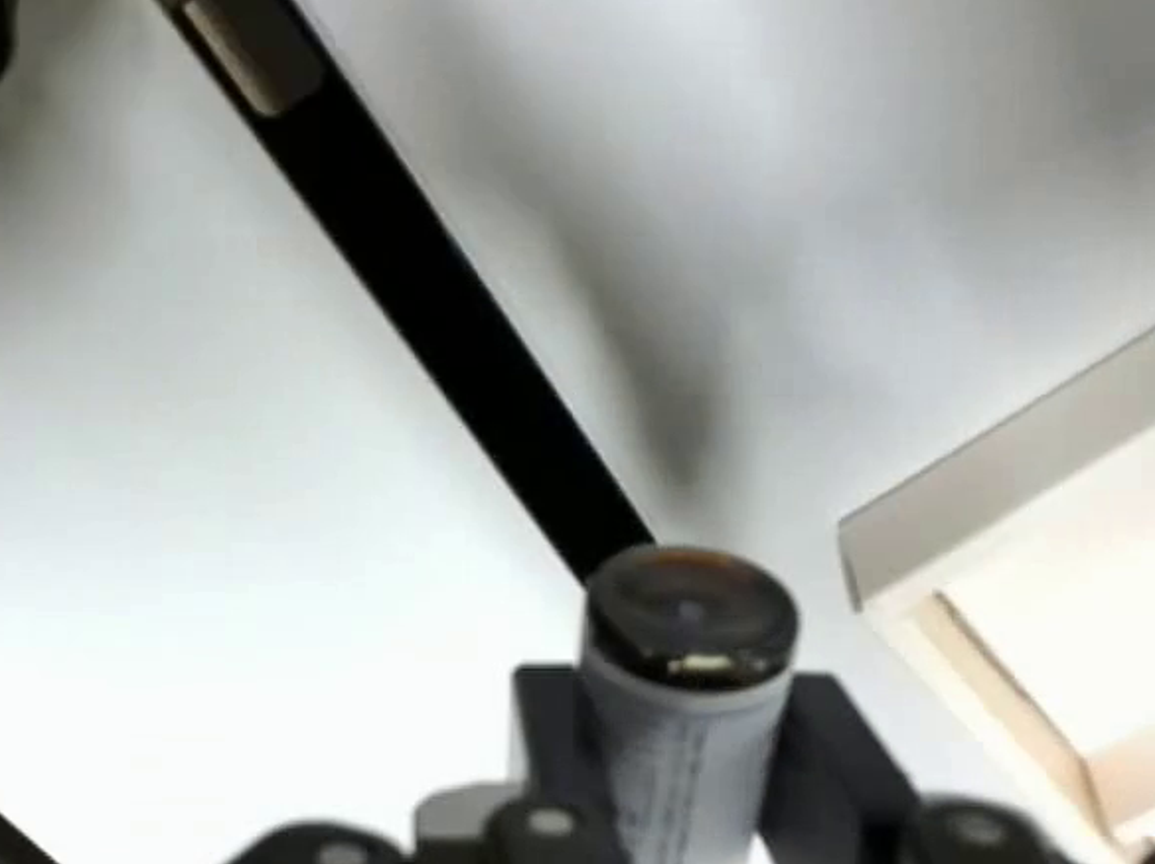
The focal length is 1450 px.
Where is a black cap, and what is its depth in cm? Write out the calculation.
Location: (692, 612)
Edge pixels: (587, 618), (798, 618)
Size in the image = 798 - 587 = 211 px
Real size ≈ 2.4 cm
Depth = focal length · real size / size in the image = 1450 · 2.4 / 211 = 16.5 cm
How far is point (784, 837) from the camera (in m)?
0.162
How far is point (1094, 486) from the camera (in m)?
0.245
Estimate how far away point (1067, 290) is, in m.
0.250
